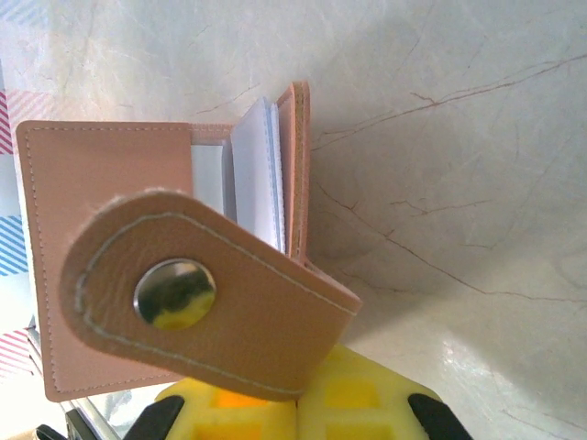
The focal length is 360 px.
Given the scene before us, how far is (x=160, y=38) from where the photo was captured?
0.182m

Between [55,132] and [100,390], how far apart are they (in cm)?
9.2

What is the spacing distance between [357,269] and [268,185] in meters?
0.051

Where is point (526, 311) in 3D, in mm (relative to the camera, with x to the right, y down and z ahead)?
(57, 22, 86)

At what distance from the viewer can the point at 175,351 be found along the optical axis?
0.049 metres

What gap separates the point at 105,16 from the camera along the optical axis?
222 millimetres

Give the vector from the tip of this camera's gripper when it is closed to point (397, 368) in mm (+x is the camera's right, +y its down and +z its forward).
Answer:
(33, 11, 20)

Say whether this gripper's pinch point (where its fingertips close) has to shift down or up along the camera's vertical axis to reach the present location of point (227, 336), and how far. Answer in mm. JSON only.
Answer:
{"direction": "up", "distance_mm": 18}

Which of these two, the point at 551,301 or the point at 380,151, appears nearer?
the point at 551,301

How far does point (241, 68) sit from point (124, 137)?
53 millimetres

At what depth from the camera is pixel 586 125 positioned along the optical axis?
0.244 feet

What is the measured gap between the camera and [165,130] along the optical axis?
135 millimetres

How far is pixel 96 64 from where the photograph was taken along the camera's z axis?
0.241 m

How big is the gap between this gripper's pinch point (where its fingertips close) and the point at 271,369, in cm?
3.7

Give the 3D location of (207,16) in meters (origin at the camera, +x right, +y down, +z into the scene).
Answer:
(-0.035, -0.089, 0.154)

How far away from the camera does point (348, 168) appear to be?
0.115 metres

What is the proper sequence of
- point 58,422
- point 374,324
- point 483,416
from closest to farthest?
point 483,416
point 374,324
point 58,422

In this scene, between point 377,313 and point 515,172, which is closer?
point 515,172

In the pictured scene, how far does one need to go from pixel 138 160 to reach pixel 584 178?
0.131m

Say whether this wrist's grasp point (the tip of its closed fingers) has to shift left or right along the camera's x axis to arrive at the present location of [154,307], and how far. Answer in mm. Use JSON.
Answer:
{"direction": "left", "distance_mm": 18}

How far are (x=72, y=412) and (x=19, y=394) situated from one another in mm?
246

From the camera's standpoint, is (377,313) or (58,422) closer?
(377,313)

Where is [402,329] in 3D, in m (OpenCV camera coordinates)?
(0.035, 0.033, 0.110)

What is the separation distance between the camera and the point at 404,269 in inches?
4.19

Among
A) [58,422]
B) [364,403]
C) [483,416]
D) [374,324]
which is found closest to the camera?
[364,403]

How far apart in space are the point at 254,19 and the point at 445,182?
95 millimetres

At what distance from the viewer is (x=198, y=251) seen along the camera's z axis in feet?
0.151
